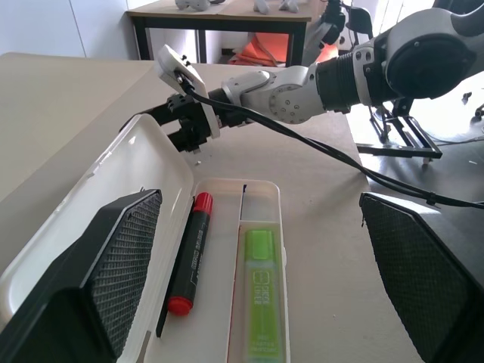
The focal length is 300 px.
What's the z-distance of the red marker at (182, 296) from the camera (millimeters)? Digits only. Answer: 218
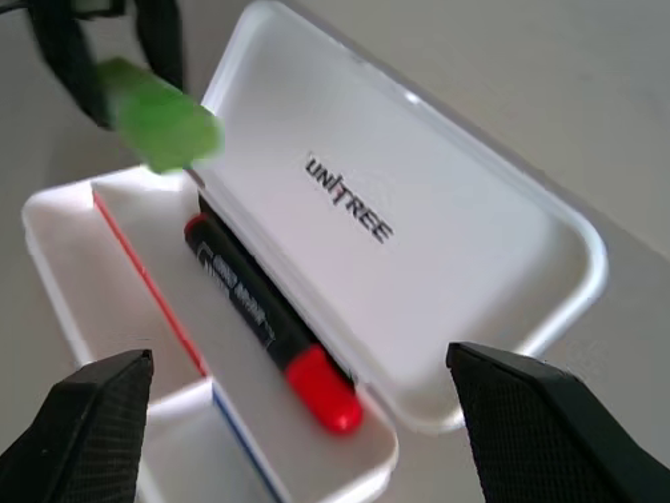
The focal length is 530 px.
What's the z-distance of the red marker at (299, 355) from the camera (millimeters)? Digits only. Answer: 214
